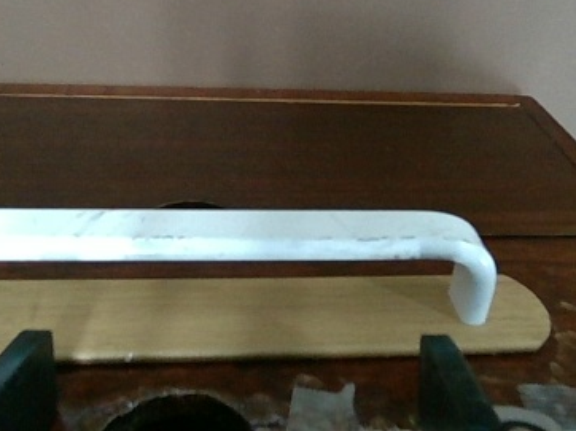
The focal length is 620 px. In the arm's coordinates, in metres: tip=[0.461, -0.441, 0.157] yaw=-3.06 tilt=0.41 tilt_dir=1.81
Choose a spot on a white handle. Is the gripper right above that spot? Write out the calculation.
White handle: at (171, 234)
Going straight down, the gripper lands at: (238, 367)
Error right in the image ~ -0.014 m
Error up in the image ~ 0.040 m
Image right, in the arm's axes = (cos(yaw), sin(yaw)) = (cos(-3.06), sin(-3.06)) = (-0.997, -0.082)
Image up, in the arm's axes = (-sin(yaw), cos(yaw)) = (0.082, -0.997)
Move = error right * image right + error up * image up = -0.014 * (-0.997, -0.082) + 0.040 * (0.082, -0.997) = (0.017, -0.039) m
Goal = tip + move = (0.461, -0.441) + (0.017, -0.039) = (0.478, -0.480) m
Distance to move = sqrt(0.017**2 + (-0.039)**2) = 0.043 m
Lined up (within 0.02 m)? 0.043 >= 0.02, so no
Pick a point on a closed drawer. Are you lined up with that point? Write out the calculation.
Closed drawer: at (161, 161)
Going straight down, the gripper lands at: (238, 367)
Error right in the image ~ -0.029 m
Error up in the image ~ 0.005 m
Image right, in the arm's axes = (cos(yaw), sin(yaw)) = (cos(-3.06), sin(-3.06)) = (-0.997, -0.082)
Image up, in the arm's axes = (-sin(yaw), cos(yaw)) = (0.082, -0.997)
Move = error right * image right + error up * image up = -0.029 * (-0.997, -0.082) + 0.005 * (0.082, -0.997) = (0.029, -0.003) m
Goal = tip + move = (0.461, -0.441) + (0.029, -0.003) = (0.490, -0.444) m
Distance to move = sqrt(0.029**2 + (-0.003)**2) = 0.029 m
Lined up (within 0.02 m)? 0.029 >= 0.02, so no
